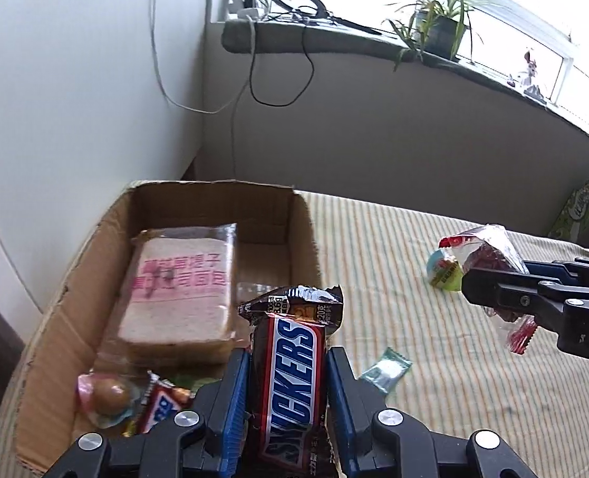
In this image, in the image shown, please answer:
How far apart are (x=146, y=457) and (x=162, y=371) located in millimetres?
161

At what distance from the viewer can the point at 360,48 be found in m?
0.62

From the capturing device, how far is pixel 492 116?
2.218ft

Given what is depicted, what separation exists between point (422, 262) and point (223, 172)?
23.75 inches

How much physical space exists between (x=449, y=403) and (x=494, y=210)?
81.9 centimetres

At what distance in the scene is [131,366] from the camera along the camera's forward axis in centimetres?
19.9

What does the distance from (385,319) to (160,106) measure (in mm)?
463

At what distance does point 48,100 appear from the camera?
0.21 m

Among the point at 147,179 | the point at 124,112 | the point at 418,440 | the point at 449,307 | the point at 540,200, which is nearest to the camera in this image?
the point at 418,440

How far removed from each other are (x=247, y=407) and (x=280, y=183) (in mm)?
752

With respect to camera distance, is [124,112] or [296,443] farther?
[124,112]

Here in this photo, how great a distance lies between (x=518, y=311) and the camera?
0.12m

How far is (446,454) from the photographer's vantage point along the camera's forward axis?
0.198ft

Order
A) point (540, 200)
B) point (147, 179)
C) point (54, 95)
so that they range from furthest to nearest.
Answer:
point (540, 200) → point (147, 179) → point (54, 95)

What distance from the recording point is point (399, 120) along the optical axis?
708mm

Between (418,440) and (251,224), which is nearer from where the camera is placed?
(418,440)

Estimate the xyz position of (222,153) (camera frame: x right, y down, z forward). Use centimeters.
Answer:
(-17.6, -21.6, 77.6)

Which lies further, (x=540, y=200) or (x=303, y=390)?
(x=540, y=200)

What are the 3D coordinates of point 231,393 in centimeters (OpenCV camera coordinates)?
(-1.8, 4.4, 8.4)

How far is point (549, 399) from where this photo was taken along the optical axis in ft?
0.70

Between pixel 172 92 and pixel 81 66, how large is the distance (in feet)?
0.91

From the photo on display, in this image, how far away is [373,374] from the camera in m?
0.22

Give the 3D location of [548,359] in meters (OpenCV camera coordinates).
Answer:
(0.277, 0.121, 0.253)
